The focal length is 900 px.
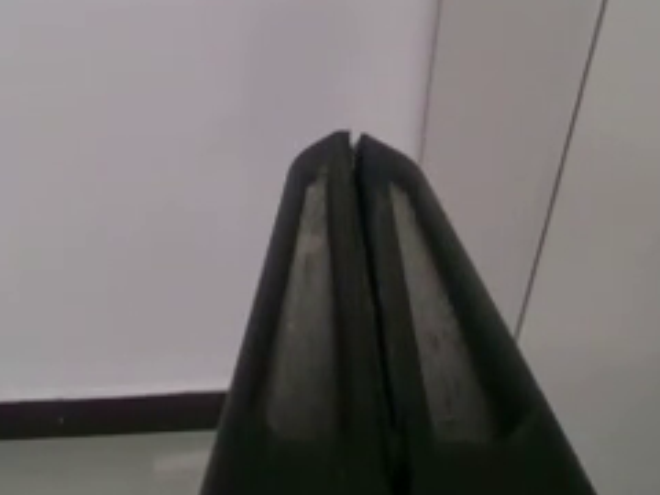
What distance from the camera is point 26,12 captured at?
0.635 meters

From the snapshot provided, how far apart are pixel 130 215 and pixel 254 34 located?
8.04 inches

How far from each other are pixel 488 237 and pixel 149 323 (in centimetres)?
39.8

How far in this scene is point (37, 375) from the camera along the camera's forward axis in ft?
2.941

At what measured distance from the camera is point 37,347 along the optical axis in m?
0.869

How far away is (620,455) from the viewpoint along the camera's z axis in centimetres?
69.6

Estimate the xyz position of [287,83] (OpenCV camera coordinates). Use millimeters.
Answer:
(-36, -131, 708)

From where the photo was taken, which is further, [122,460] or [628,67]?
[122,460]

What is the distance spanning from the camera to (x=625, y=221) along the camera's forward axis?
499mm

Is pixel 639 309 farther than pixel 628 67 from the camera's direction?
Yes

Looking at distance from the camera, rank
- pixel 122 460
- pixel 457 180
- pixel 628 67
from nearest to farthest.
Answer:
1. pixel 628 67
2. pixel 457 180
3. pixel 122 460

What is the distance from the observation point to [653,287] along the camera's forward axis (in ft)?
1.791

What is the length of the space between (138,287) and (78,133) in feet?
0.595

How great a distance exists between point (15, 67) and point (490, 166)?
0.363m

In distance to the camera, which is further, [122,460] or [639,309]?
[122,460]

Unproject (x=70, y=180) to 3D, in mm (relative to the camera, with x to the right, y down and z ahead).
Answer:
(-221, -57, 739)

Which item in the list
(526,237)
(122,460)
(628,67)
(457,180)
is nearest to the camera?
(628,67)

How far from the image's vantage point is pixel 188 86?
0.697 m

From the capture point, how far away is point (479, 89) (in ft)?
1.920

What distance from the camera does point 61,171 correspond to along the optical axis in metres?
0.731

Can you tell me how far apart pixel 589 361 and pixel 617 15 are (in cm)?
26.4

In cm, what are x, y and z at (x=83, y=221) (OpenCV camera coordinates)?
(-21.7, -2.3, 77.1)

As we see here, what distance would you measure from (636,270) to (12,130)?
47.7cm
